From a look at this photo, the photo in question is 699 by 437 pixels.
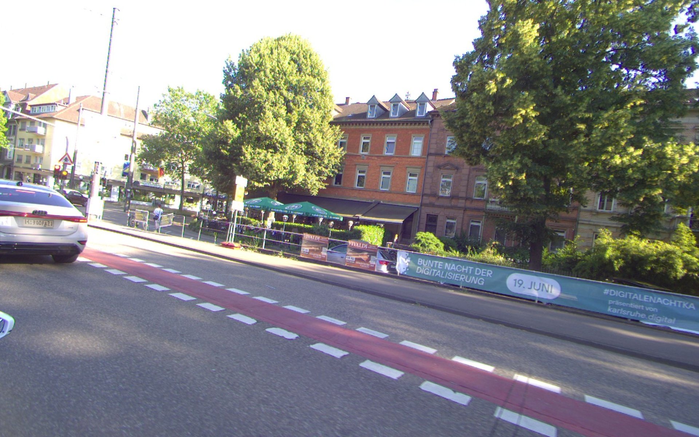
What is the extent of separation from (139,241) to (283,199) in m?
26.6

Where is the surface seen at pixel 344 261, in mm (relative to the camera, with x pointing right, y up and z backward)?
(-249, -1307, -14748)

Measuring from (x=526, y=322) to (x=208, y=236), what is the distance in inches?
973

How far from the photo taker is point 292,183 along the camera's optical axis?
103ft

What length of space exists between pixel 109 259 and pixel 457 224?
91.0ft

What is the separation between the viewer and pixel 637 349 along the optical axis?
21.2 feet

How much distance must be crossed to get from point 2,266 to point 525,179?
1390 centimetres

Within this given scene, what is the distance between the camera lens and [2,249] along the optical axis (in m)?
5.87

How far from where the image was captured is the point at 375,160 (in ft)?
119

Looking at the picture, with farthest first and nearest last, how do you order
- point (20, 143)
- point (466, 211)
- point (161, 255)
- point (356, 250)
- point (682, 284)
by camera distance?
point (20, 143) > point (466, 211) > point (682, 284) > point (356, 250) > point (161, 255)

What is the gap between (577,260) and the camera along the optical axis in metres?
22.7

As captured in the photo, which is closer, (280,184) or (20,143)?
(280,184)

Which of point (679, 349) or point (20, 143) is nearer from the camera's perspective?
point (679, 349)

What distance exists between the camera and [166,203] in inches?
2649

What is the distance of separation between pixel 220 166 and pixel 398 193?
1667 cm

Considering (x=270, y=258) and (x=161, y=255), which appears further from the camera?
(x=270, y=258)

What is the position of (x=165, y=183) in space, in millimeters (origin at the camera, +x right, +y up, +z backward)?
(-34533, 7999, -66877)

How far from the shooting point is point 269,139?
29.6 m

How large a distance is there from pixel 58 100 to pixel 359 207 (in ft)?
217

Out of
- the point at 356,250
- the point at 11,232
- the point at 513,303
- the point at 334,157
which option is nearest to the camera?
the point at 11,232

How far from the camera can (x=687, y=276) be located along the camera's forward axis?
62.3ft

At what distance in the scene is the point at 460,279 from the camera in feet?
34.8

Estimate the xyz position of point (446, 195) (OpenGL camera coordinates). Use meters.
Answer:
(8.70, 2.87, -32.60)
